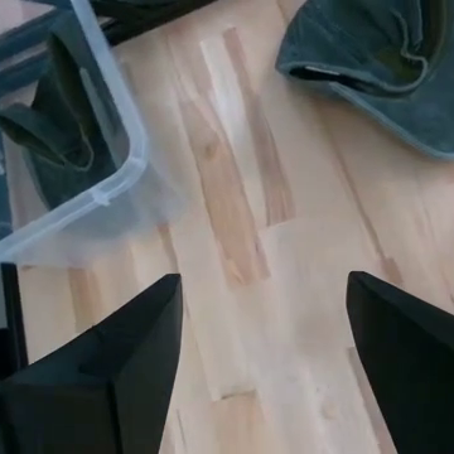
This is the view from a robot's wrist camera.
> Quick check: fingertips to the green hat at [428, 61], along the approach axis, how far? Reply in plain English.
Only counting the approach direction, the green hat at [428, 61] is forward of the fingertip plane by 12.5 inches.
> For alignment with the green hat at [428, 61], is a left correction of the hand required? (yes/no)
No
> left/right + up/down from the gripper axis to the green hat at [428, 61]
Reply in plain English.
To center the green hat at [428, 61] on the tool axis, the gripper moves 6.7 inches to the right and 2.6 inches up.
